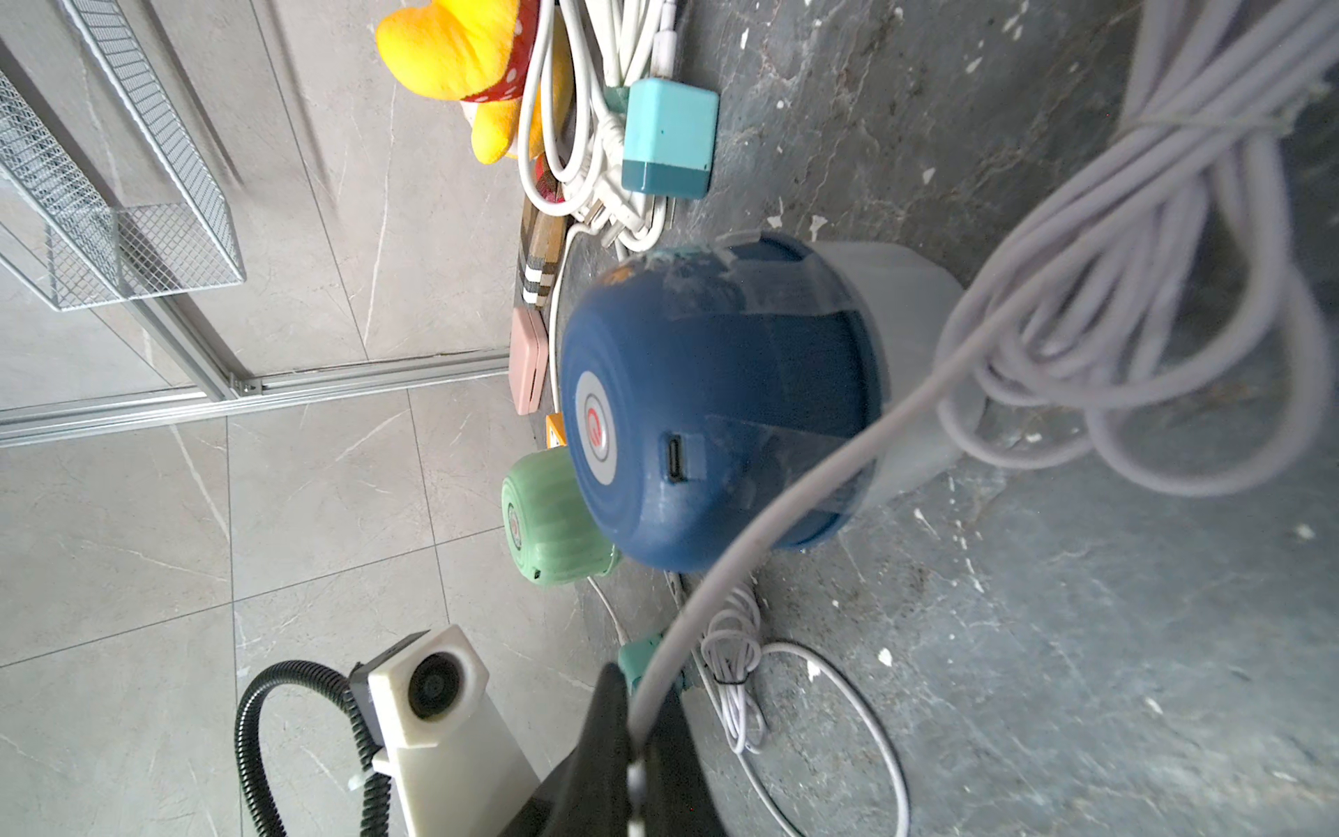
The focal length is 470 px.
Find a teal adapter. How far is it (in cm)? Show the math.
Position in the image: (671, 111)
Endpoints: (625, 133), (714, 142)
Size in pixels = √((714 − 625)² + (142 − 133)²) = 89 px
Actual size ≈ 4.3 cm
Distance = focal length × actual size ÷ size in pixels = 470 × 4.3 ÷ 89 = 22.7 cm
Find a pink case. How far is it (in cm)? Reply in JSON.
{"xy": [527, 364], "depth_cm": 58.3}
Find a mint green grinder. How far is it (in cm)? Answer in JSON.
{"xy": [560, 547], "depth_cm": 27.8}
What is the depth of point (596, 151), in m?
0.260
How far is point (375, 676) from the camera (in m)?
0.168
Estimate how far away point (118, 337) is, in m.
0.574
